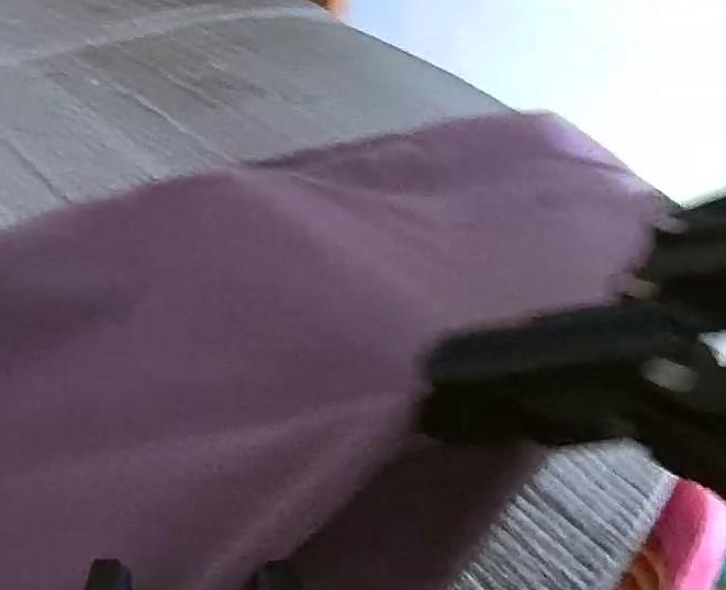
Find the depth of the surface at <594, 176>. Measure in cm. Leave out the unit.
39.0

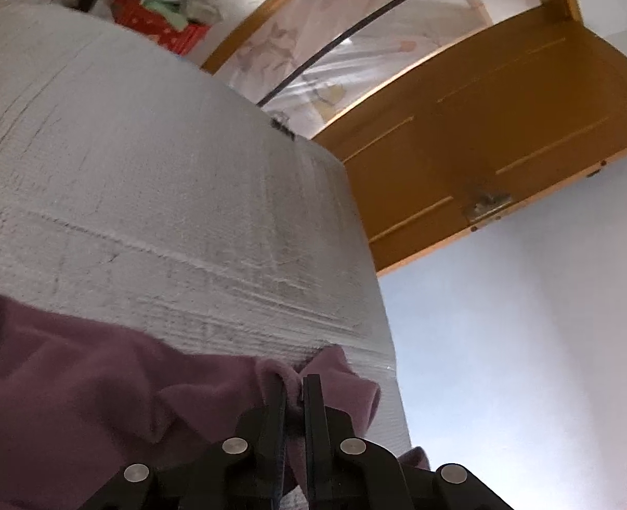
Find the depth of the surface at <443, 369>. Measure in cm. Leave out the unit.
114.9

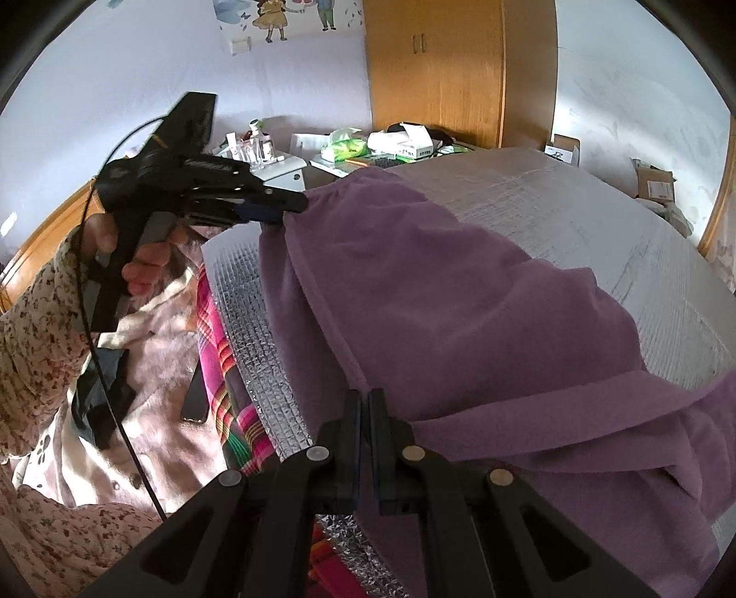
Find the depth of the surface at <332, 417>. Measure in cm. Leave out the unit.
13.6

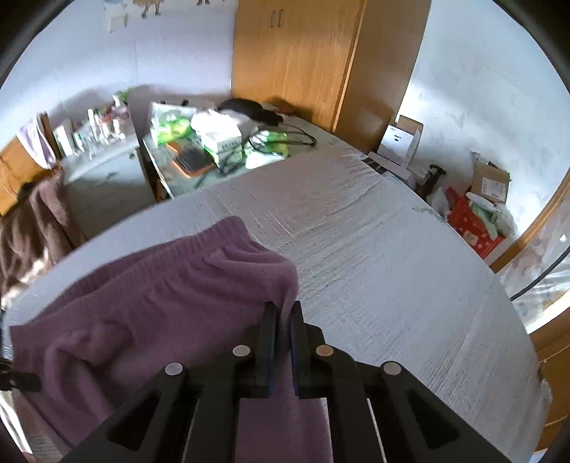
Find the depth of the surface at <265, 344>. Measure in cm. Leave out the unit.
7.4

